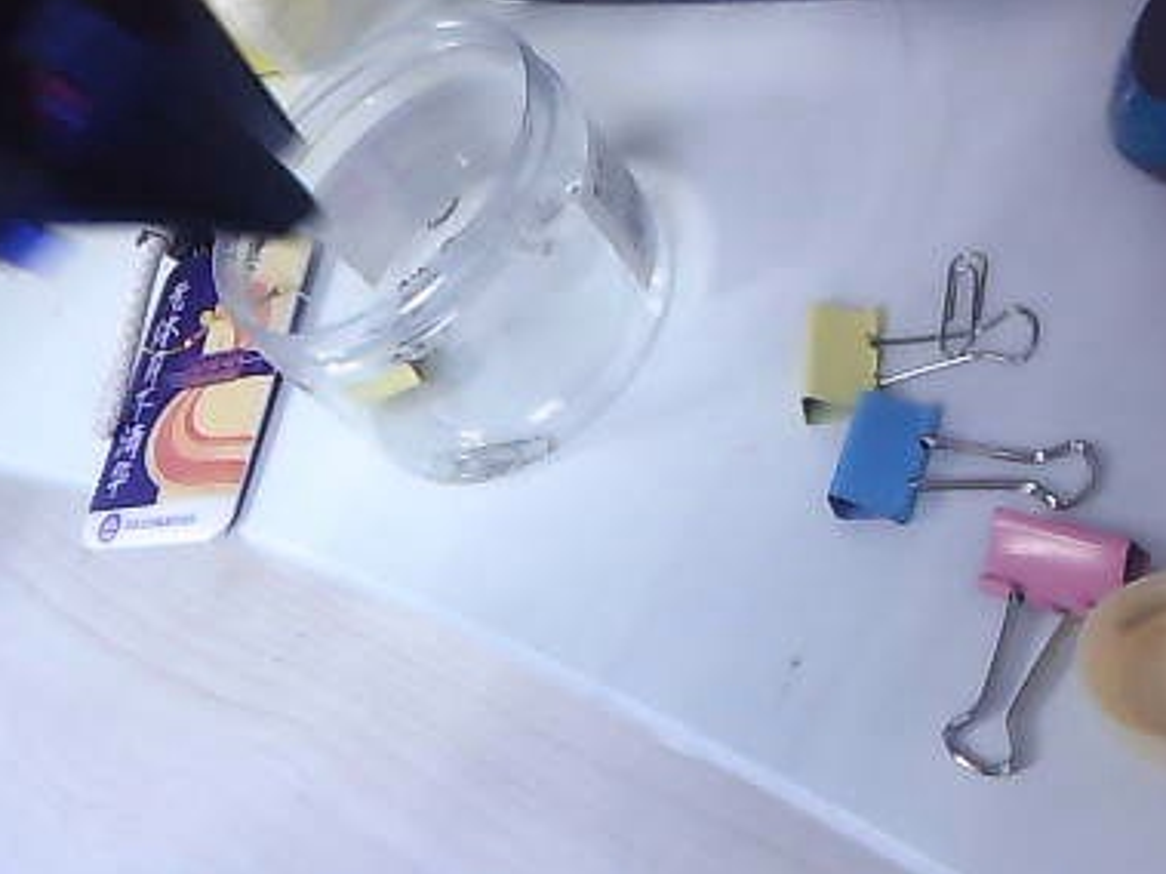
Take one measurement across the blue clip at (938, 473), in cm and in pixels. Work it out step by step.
True size ~ 4.5 cm
Edges: (842, 450), (1073, 506)
Size in pixels = sqrt((1073 - 842)**2 + (506 - 450)**2) = 238 px
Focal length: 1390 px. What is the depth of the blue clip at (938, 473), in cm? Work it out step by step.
Depth = focal length * true size / size in pixels = 1390 * 4.5 / 238 = 26.3 cm
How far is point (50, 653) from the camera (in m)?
0.548
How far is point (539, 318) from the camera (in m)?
0.328
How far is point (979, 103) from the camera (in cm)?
32.8
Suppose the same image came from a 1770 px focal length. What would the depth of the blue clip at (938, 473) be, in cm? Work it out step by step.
Depth = focal length * true size / size in pixels = 1770 * 4.5 / 238 = 33.5 cm
